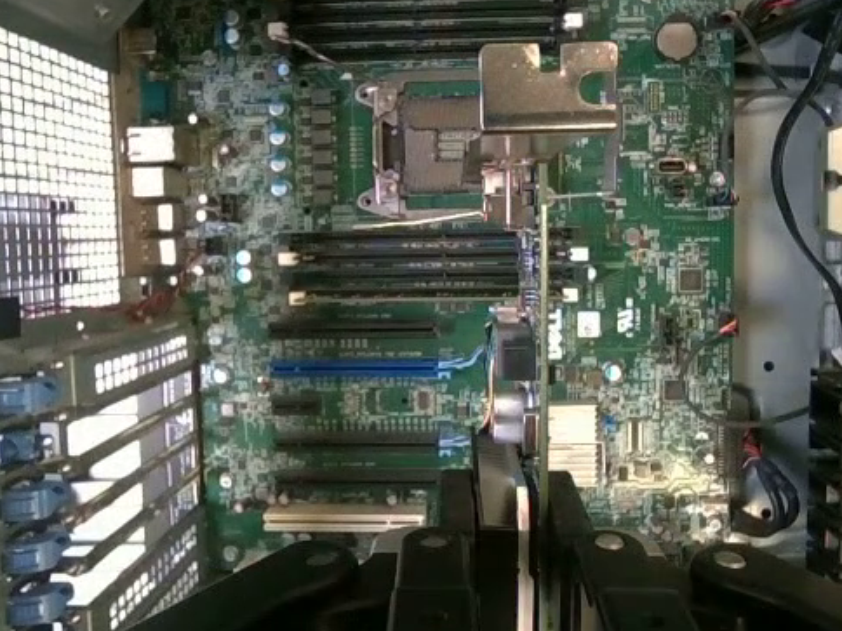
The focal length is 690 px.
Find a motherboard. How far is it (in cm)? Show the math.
Location: (392, 145)
Opposite edges: (188, 272), (731, 255)
Size in the image = sqrt((731 - 188)**2 + (272 - 255)**2) = 543 px
Real size ~ 28.2 cm
Depth = focal length * real size / size in the image = 690 * 28.2 / 543 = 35.8 cm
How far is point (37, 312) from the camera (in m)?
0.27
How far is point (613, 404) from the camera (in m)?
0.36
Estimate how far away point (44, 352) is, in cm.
26.3
